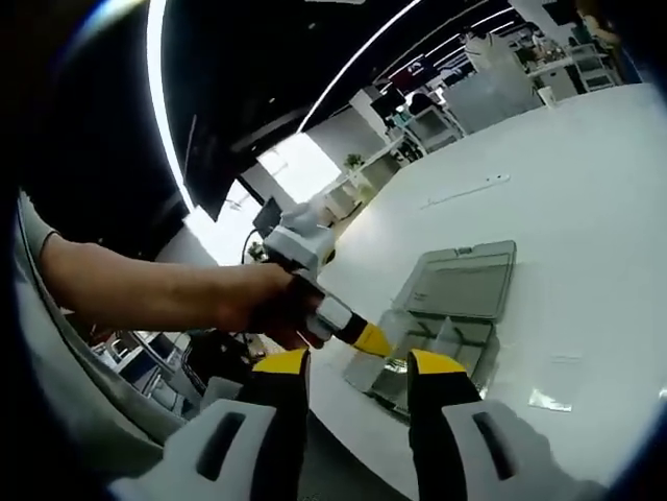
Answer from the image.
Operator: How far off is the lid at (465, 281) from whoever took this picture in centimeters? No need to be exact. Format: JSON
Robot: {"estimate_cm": 28}
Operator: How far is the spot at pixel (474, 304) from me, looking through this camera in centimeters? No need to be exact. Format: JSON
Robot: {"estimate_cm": 23}
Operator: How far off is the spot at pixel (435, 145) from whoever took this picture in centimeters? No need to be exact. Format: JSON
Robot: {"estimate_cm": 201}
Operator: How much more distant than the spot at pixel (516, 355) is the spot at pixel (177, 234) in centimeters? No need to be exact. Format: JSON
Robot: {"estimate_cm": 324}
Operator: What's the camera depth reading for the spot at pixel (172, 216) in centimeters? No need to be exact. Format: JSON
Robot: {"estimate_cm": 332}
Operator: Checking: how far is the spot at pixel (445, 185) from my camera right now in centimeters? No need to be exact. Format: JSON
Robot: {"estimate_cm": 62}
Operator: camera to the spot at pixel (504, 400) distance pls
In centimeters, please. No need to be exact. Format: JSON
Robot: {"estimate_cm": 13}
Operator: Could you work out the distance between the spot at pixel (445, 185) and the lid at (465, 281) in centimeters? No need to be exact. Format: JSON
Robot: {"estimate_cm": 44}
